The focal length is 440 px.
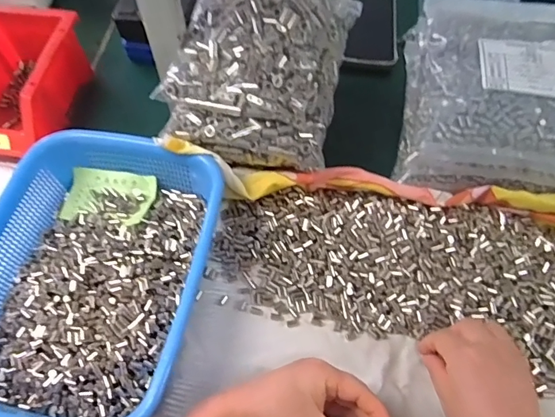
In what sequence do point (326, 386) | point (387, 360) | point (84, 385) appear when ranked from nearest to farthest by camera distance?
point (326, 386) → point (84, 385) → point (387, 360)

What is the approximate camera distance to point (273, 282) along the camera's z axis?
44.7 cm

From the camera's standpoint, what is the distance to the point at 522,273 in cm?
43.6

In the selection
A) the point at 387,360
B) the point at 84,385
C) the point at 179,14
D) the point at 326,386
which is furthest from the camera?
the point at 179,14

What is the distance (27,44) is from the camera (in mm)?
629

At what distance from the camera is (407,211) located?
474mm

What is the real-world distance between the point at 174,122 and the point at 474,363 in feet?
1.138

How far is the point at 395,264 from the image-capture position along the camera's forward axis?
44.2 cm

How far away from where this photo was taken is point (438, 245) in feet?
1.473

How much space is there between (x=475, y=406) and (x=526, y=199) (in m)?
0.234

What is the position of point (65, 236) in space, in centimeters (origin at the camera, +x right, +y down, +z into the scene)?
(-22.0, 3.2, 45.2)

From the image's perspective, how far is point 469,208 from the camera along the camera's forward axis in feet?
1.594

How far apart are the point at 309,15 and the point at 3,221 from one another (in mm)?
360

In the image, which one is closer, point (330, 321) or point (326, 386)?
point (326, 386)

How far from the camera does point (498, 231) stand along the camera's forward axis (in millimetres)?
463

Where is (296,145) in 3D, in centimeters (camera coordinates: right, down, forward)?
(1.8, -5.8, 43.8)

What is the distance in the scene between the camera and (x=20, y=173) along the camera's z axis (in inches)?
17.07

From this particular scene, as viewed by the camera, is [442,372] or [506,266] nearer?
[442,372]

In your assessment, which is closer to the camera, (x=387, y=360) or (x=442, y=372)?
(x=442, y=372)

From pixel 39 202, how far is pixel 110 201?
0.230 ft

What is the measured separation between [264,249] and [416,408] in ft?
0.695

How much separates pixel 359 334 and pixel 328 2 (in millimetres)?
342

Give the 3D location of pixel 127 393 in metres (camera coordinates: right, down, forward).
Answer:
(-0.129, 0.160, 0.359)
